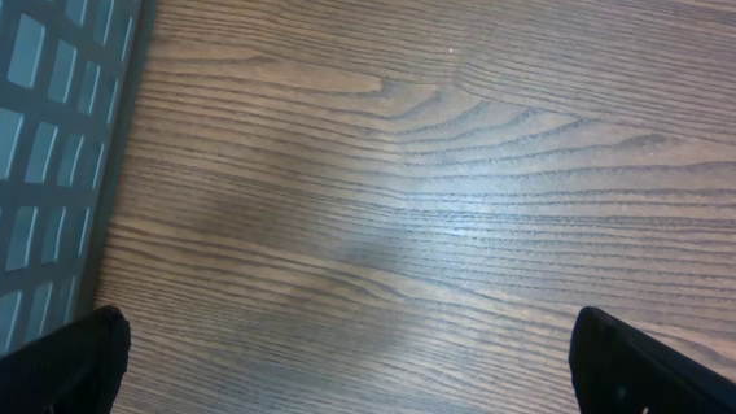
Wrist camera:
sideways alignment to the grey lattice basket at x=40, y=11 (m; positive means right): -0.12
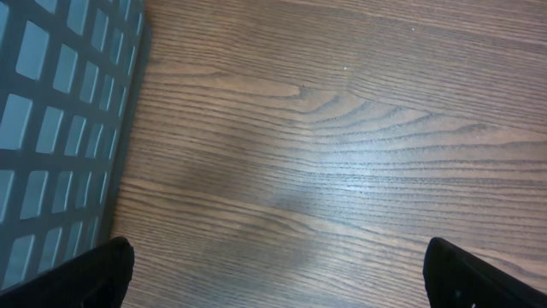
sideways alignment to the grey lattice basket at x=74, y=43 (m; use signs: + is right): -0.12
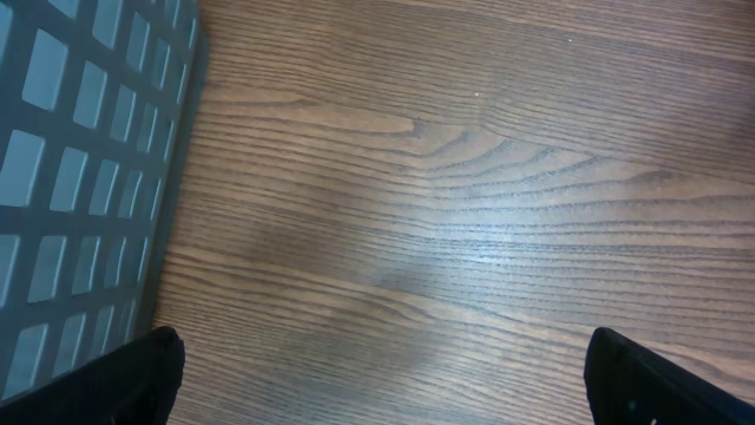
sideways alignment to the grey lattice basket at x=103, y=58 (m; count right as positive): -0.12
